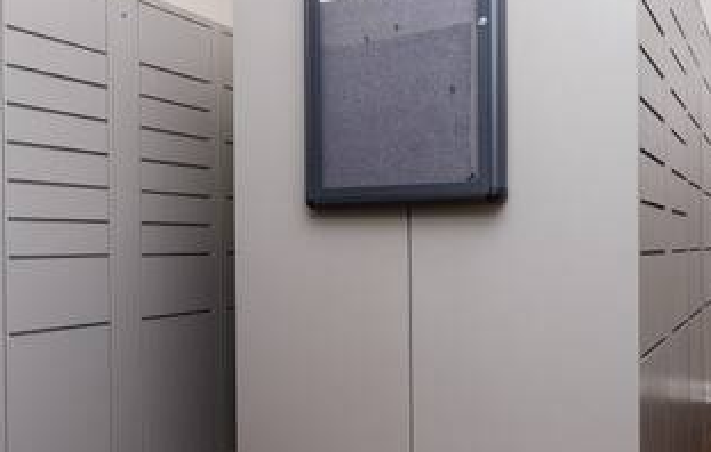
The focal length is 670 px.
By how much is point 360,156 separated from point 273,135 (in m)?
0.36

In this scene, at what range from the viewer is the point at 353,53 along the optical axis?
187 centimetres

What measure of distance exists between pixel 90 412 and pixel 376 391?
4.06 ft

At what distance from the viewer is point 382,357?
1.87m

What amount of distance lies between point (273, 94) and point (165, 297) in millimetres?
1164

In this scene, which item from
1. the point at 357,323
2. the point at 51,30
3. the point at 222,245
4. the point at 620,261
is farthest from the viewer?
the point at 222,245

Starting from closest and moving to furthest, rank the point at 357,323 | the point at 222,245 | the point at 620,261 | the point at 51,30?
the point at 620,261
the point at 357,323
the point at 51,30
the point at 222,245

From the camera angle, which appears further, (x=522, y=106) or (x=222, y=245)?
(x=222, y=245)

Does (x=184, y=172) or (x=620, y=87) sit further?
(x=184, y=172)

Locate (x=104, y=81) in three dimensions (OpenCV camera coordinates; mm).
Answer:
(-883, -526, 2670)

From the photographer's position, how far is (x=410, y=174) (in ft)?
5.79

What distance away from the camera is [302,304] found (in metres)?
2.03

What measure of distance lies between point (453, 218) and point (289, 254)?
55cm

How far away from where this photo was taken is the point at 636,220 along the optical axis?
1465mm

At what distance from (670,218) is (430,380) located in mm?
871

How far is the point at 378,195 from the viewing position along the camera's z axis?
1.81 m

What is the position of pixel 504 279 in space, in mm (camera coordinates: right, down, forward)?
(384, 138, 1663)

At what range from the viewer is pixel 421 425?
1.80 meters

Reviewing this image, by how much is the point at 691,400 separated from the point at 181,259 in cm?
211

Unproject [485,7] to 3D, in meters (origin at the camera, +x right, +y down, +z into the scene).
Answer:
(0.33, -0.54, 1.64)

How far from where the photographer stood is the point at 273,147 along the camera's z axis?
2.10 m

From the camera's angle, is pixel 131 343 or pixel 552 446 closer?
pixel 552 446

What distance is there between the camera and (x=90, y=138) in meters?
2.63
